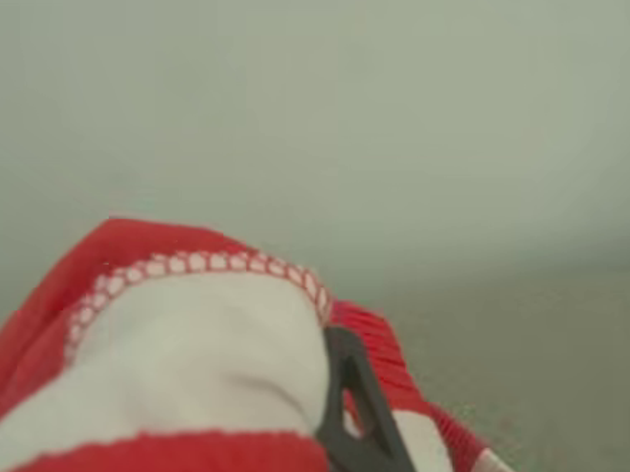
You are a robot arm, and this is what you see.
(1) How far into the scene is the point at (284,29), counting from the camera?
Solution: 35.7 cm
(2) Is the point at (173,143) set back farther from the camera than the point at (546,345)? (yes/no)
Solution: Yes
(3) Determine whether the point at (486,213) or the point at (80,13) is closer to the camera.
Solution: The point at (80,13)
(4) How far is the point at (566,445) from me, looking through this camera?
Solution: 25.4 cm
